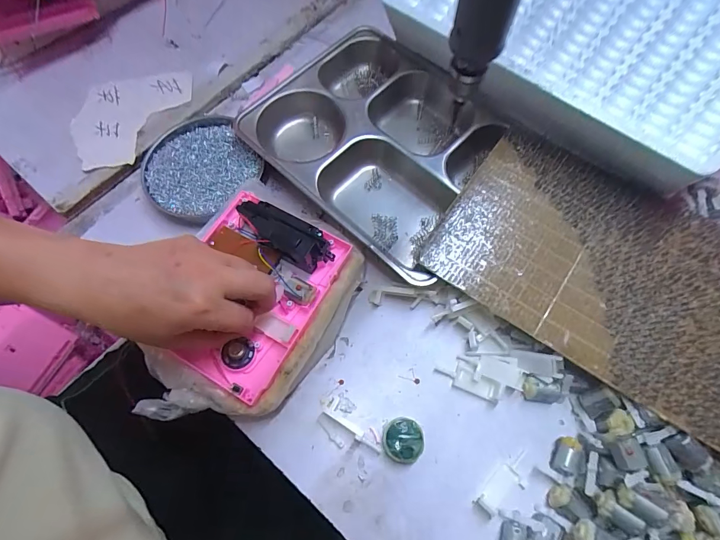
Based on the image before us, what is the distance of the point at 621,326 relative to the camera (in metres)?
0.312

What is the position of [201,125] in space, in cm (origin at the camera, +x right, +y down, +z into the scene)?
(-19.2, -17.5, 45.1)

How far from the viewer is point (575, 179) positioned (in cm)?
36.9

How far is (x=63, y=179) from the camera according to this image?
426mm

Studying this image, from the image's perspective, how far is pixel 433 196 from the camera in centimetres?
40.5

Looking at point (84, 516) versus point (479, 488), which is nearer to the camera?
point (84, 516)

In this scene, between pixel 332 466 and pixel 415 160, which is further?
pixel 415 160

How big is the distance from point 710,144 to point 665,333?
0.159 m

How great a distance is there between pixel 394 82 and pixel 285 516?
1.591 feet

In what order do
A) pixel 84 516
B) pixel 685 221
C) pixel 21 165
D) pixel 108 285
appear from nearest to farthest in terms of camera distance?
1. pixel 84 516
2. pixel 108 285
3. pixel 685 221
4. pixel 21 165

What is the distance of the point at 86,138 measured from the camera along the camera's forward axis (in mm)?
456

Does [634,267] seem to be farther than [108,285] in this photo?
Yes

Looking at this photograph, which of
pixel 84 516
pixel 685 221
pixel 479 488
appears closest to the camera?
pixel 84 516

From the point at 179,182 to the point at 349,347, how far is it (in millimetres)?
263

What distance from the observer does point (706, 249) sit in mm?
334

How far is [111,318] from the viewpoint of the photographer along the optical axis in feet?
0.835

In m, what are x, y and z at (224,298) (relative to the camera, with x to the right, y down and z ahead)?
(-0.098, 0.020, 0.270)

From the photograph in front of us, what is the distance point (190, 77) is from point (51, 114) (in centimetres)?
19.1

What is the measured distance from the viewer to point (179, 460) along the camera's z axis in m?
0.375

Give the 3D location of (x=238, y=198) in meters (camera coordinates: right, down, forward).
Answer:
(-0.123, -0.073, 0.379)

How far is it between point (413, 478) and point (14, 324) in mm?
689

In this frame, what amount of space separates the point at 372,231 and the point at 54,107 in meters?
0.456

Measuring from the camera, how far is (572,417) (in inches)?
12.66
